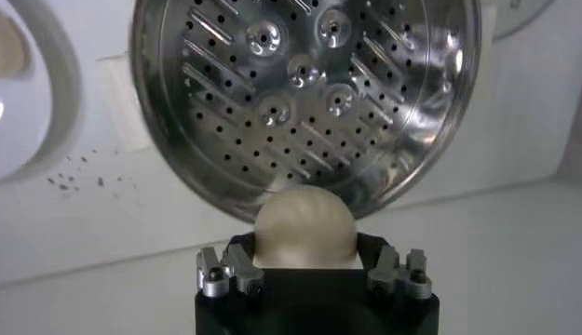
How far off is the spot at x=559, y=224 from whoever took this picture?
50.1 centimetres.
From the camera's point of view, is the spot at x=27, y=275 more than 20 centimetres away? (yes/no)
Yes.
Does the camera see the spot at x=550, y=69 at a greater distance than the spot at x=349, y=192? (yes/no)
Yes.
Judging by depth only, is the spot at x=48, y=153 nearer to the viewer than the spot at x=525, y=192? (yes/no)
Yes.
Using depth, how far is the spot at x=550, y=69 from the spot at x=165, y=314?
75.1 centimetres.
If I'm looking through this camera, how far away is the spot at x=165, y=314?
42.4 centimetres.
